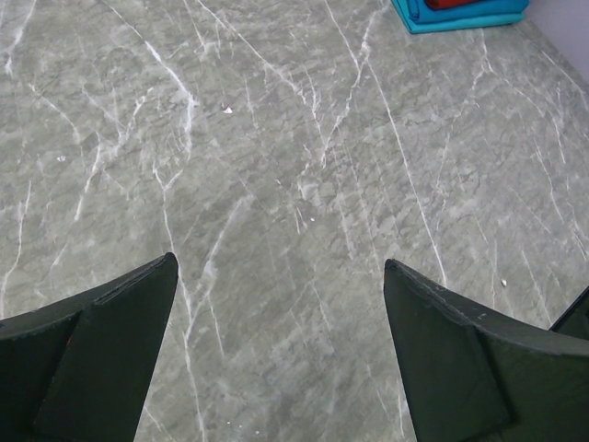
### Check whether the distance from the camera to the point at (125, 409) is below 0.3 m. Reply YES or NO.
YES.

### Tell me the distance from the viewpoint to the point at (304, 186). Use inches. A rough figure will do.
Approximately 16 in.

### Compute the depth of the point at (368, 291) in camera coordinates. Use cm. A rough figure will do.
Approximately 38 cm.

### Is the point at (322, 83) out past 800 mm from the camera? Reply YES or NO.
NO.

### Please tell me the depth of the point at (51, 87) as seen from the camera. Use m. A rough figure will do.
Approximately 0.37 m.

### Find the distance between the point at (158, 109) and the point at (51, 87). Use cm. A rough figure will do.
Approximately 11 cm.

